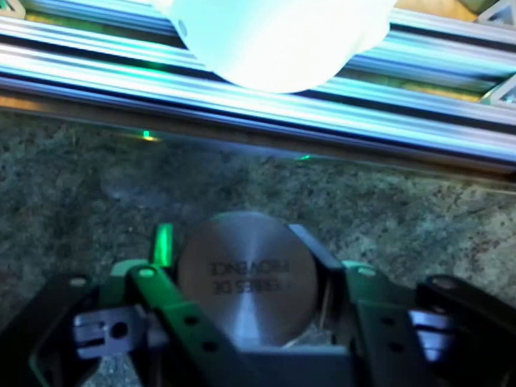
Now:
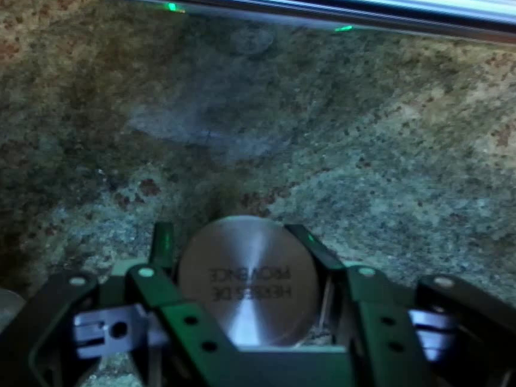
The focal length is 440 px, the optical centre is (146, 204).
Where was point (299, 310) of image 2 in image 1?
moved
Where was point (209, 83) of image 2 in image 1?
[184, 212]
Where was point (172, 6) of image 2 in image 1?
[150, 136]
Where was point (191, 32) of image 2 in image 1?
[168, 162]
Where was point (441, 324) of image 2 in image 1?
on the gripper
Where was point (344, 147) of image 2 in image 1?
hidden
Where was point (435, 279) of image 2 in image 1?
on the gripper
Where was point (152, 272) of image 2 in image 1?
on the gripper
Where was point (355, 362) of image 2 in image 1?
on the gripper
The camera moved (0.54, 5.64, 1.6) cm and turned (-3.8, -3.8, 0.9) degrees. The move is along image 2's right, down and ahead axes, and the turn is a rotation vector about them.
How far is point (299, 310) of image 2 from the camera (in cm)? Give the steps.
Same point in image 1: it moved, so can't triangulate
Depth ≈ 14.4 cm
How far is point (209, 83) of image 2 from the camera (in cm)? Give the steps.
Same point in image 1: (184, 212)
Lens distortion: small
Corrected for the turn = (184, 212) rotated by (3.8, 3.8, -0.9) degrees = (214, 182)
Parallax in y = 182 − 83 = 99 px
Pixels from centre = 182 − 204 = -22 px
Depth = (focal length × move down − pixels from centre × move ahead) / parallax = (440 × 5.64 − (-22) × 1.6) / 99 = (2481.6 − (-35.2)) / 99 = 2516.8 / 99 = 25.4 cm
